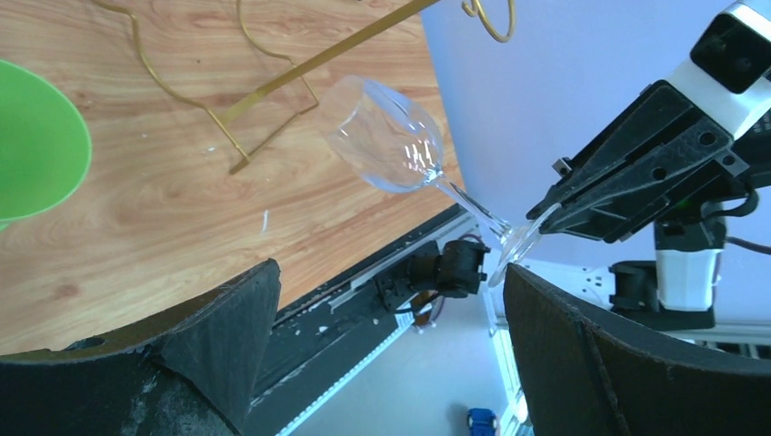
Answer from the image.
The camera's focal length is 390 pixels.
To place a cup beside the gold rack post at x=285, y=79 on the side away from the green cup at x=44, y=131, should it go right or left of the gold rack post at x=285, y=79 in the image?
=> right
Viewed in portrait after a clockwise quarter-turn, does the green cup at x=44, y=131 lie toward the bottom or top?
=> top
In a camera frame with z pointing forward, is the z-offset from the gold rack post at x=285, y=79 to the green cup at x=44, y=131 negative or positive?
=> negative
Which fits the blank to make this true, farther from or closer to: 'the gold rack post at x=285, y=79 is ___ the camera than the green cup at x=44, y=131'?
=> farther from
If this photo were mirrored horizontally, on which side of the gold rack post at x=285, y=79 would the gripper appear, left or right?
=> left
